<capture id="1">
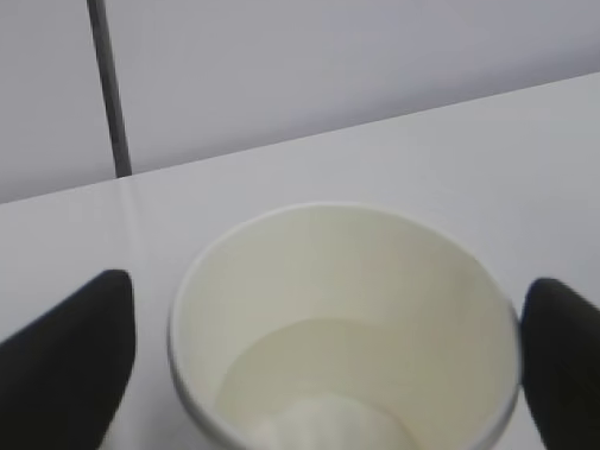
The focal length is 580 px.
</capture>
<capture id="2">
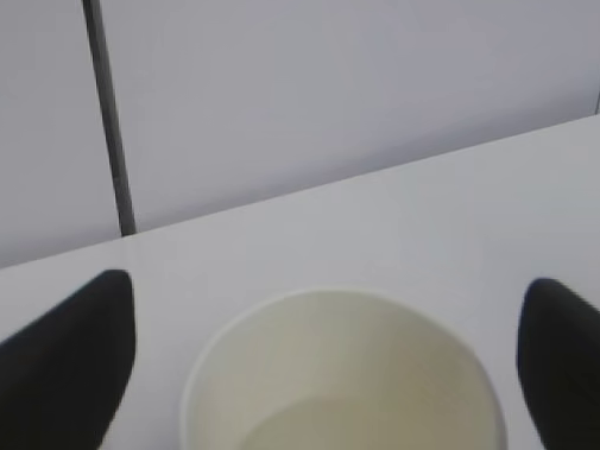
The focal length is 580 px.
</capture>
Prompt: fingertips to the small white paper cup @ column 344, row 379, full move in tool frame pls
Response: Right by 0.4 centimeters; down by 5.5 centimeters; forward by 4.2 centimeters.

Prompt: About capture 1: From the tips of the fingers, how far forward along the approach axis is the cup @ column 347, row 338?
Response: 4.8 centimeters.

